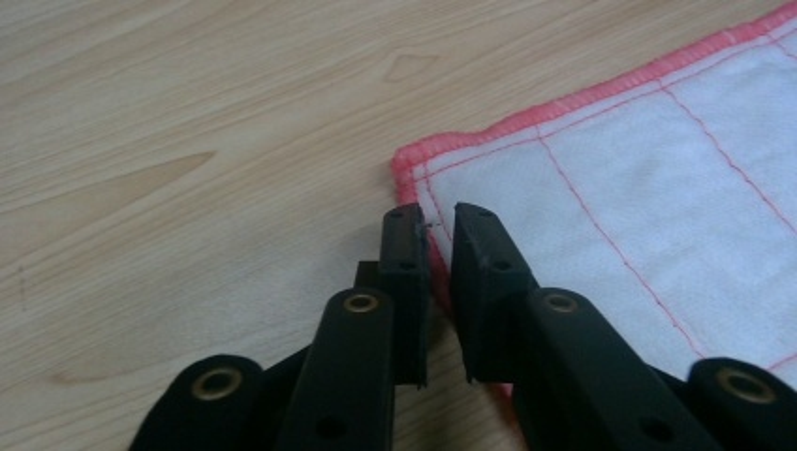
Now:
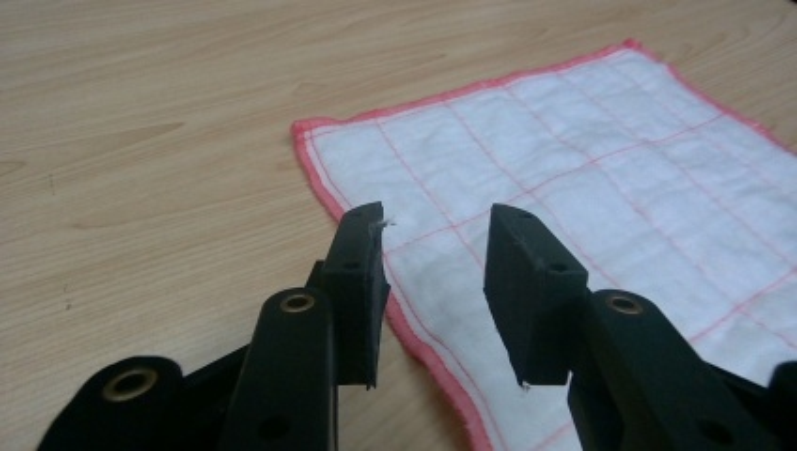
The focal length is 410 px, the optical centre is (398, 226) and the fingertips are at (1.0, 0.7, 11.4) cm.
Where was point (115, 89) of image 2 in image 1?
[112, 90]
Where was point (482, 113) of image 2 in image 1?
[739, 106]
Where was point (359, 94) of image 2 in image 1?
[501, 76]
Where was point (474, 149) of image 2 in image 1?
[739, 193]
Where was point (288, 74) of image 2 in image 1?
[375, 38]
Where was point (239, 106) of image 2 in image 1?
[301, 111]
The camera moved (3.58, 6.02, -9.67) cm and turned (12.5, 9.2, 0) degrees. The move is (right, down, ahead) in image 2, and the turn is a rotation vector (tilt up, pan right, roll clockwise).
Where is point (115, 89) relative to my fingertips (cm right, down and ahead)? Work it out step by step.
In image 1: (112, 90)
Lens distortion: small
Without the rotation = (112, 90) rotated by (-12.5, -9.2, 0) degrees = (20, 173)
Disparity in x = 20 - 115 = -95 px
Pixels from centre = 20 - 398 = -378 px
Depth = (focal length × move right - pixels from centre × move ahead) / disparity = (410 × 3.58 - (-378) × (-9.67)) / (-95) = (1467.8 - 3655.26) / (-95) = -2187.46 / (-95) = 23.0 cm
Right of the camera ≈ -16.1 cm
Down from the camera ≈ -7.8 cm
Offset = (right, down, depth) - fingertips = (-16.1, -7.8, 23.0) - (1.0, 0.7, 11.4) = (-17.1, -8.5, 11.6) cm
Is that point where the fingertips would close? no
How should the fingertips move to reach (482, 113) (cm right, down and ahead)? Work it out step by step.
In image 1: (739, 106)
Lens distortion: small
Without the rotation = (739, 106) rotated by (-12.5, -9.2, 0) degrees = (631, 206)
Disparity in x = 631 - 482 = 149 px
Pixels from centre = 631 - 398 = 233 px
Depth = (focal length × move right - pixels from centre × move ahead) / disparity = (410 × 3.58 - 233 × (-9.67)) / 149 = (1467.8 - (-2253.11)) / 149 = 3720.91 / 149 = 25.0 cm
Right of the camera = (x - centre x) × depth / focal length = (482 - 398) × 25.0 / 410 = 5.1 cm
Down from the camera = (y - centre y) × depth / focal length = (113 - 226) × 25.0 / 410 = -6.9 cm
Offset = (right, down, depth) - fingertips = (5.1, -6.9, 25.0) - (1.0, 0.7, 11.4) = (4.1, -7.6, 13.6) cm
Is that point where the fingertips would close? no
